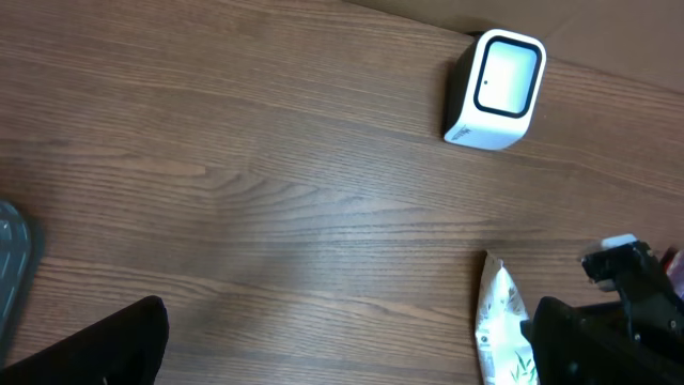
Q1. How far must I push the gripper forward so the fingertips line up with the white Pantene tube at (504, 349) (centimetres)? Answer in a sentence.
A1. The white Pantene tube at (504, 349) lies ahead of the gripper tips, along the gripper axis, by 21.7 centimetres.

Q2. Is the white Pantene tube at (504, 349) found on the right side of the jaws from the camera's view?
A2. Yep.

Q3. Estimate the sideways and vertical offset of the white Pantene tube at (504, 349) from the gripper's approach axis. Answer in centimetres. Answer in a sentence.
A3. Aligning the claw with the white Pantene tube at (504, 349) in gripper coordinates takes 19.2 centimetres right and 27.5 centimetres down.

